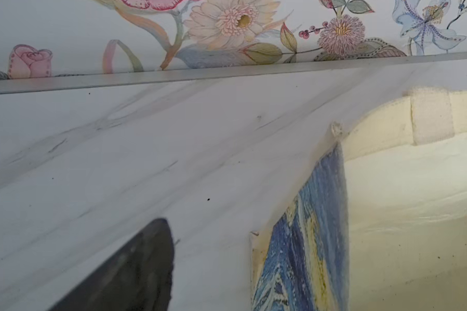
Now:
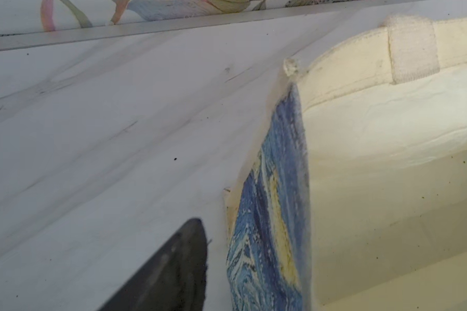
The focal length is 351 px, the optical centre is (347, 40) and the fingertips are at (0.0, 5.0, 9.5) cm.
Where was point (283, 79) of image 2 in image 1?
[331, 138]
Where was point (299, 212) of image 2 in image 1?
[340, 245]
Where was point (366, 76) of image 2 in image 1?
[391, 137]
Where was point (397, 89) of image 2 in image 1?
[416, 149]
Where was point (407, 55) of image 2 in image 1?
[426, 120]
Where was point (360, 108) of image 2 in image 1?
[385, 164]
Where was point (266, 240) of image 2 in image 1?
[301, 275]
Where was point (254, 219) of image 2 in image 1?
[288, 258]
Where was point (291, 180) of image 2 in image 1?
[333, 220]
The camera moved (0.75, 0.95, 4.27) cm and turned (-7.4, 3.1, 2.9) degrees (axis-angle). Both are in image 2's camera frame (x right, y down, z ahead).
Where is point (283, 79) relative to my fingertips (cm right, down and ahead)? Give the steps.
Same point in image 1: (331, 138)
Lens distortion: small
Without the rotation = (331, 138) rotated by (7.4, -3.1, -2.9) degrees = (316, 92)
Disparity in x = 316 - 283 = 33 px
Pixels from centre = 316 - 347 = -31 px
Depth = (focal length * move right - pixels from centre * move ahead) / disparity = (351 * 0.75 - (-31) * 4.27) / 33 = (263.25 - (-132.37)) / 33 = 395.62 / 33 = 12.0 cm
Right of the camera = (x - centre x) * depth / focal length = (283 - 347) * 12.0 / 351 = -2.2 cm
Down from the camera = (y - centre y) * depth / focal length = (79 - 40) * 12.0 / 351 = 1.3 cm
From the fingertips = (right, down, depth) - fingertips = (-2.2, 1.3, 12.0) - (0.0, 5.0, 9.5) = (-2.2, -3.7, 2.5) cm
Between the fingers? no
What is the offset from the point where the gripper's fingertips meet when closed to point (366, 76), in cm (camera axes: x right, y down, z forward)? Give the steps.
Same point in image 1: (391, 137)
Lens distortion: small, but non-square pixels can throw off triangulation
Depth by eye ~ 17.1 cm
Right of the camera ~ 0.9 cm
Down from the camera ~ 1.6 cm
From the fingertips = (right, down, depth) - fingertips = (0.9, 1.6, 17.1) - (0.0, 5.0, 9.5) = (0.9, -3.4, 7.6) cm
Between the fingers? no
